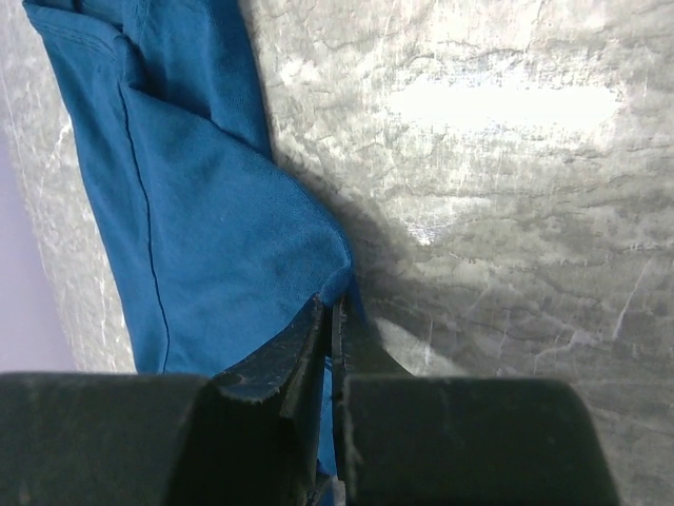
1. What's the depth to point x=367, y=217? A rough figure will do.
Looks like 0.14 meters.
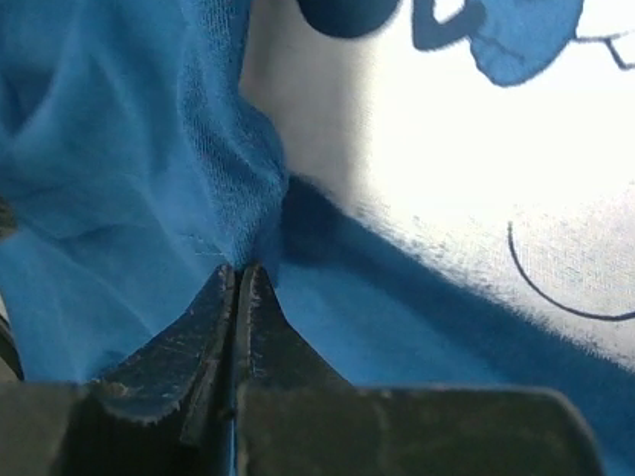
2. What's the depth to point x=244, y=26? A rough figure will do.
Looks like 0.13 meters.
